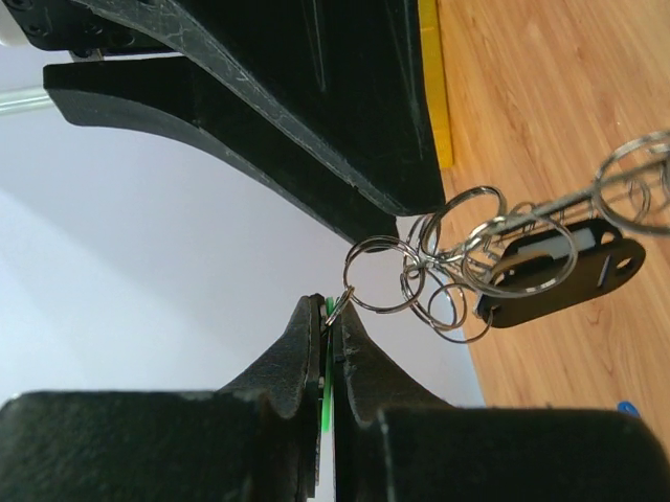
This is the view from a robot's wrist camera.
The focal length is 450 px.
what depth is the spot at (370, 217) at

14.2 centimeters

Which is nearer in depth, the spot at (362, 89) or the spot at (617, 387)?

the spot at (362, 89)

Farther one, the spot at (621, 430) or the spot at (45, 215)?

the spot at (45, 215)

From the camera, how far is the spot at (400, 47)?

11.2 centimeters

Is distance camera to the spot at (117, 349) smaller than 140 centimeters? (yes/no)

yes

